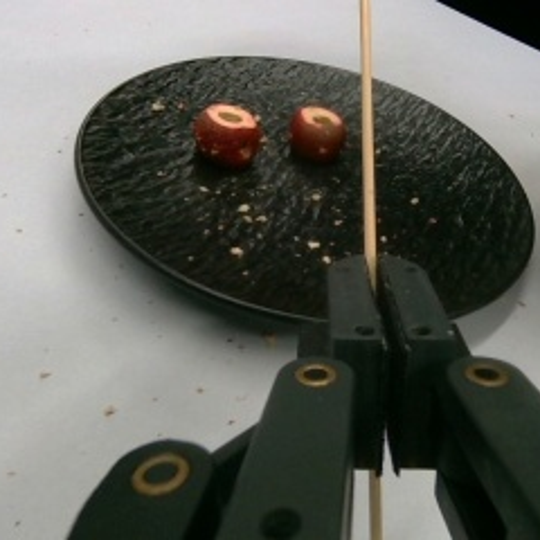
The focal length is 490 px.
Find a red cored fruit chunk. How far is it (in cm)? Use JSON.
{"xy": [228, 129], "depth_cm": 21.6}
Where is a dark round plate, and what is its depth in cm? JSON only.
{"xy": [244, 232], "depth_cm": 19.6}
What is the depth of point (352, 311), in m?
0.080
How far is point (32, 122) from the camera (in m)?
0.241
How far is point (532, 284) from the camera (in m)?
0.229
